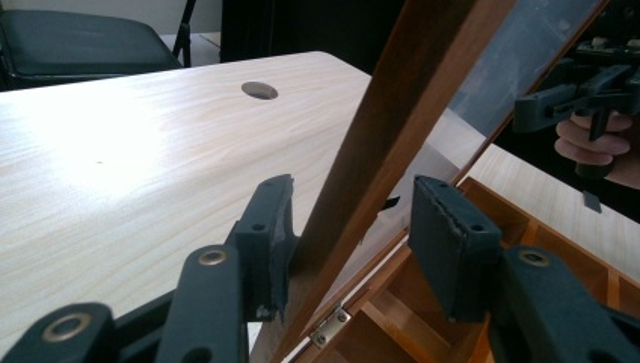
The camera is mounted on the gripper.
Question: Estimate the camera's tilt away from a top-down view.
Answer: 53°

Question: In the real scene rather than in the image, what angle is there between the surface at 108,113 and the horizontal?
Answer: 0°

